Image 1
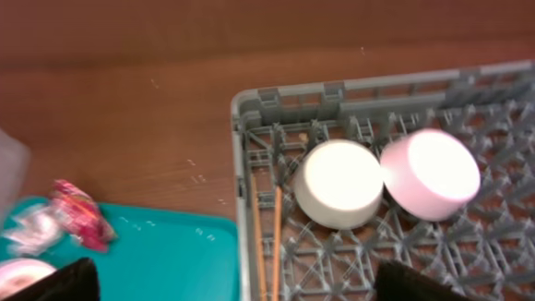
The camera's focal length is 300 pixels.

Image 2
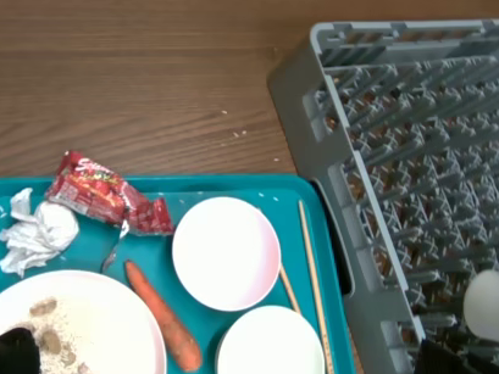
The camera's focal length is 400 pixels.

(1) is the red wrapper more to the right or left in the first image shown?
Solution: left
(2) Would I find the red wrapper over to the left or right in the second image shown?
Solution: left
